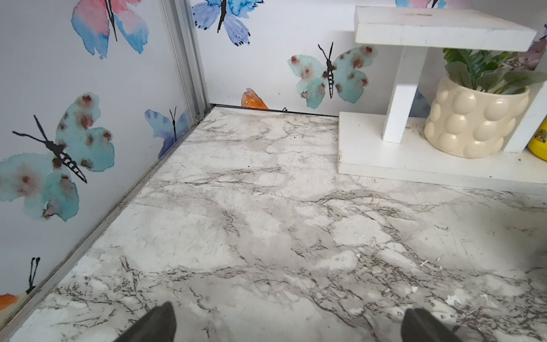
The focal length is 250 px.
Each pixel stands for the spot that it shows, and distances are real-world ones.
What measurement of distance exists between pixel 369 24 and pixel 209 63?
342 millimetres

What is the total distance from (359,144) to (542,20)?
1.009 ft

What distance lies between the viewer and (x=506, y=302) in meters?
0.19

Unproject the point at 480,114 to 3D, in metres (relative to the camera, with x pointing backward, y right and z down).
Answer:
(-0.280, 0.243, -0.062)

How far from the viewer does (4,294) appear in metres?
0.26

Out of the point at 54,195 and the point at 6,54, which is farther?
the point at 54,195

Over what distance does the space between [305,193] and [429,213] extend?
140 millimetres

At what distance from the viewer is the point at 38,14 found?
28.7 cm

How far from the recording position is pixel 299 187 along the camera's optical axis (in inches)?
12.10

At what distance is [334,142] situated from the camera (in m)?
0.38

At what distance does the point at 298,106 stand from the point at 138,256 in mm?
366

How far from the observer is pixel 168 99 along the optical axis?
18.58 inches

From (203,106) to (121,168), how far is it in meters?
0.19

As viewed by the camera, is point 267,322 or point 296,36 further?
point 296,36

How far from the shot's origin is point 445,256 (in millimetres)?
226

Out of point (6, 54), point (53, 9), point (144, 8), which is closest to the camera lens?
point (6, 54)

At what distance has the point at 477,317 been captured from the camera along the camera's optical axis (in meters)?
0.18

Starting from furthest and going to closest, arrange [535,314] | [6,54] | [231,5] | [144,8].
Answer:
1. [231,5]
2. [144,8]
3. [6,54]
4. [535,314]

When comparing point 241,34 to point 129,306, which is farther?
point 241,34

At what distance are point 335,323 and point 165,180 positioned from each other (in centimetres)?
25.5

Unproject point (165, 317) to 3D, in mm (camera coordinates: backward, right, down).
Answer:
(-96, -41, 53)

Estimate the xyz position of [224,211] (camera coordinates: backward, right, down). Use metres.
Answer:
(-0.283, -0.055, 0.043)

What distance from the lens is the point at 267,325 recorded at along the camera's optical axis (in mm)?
190
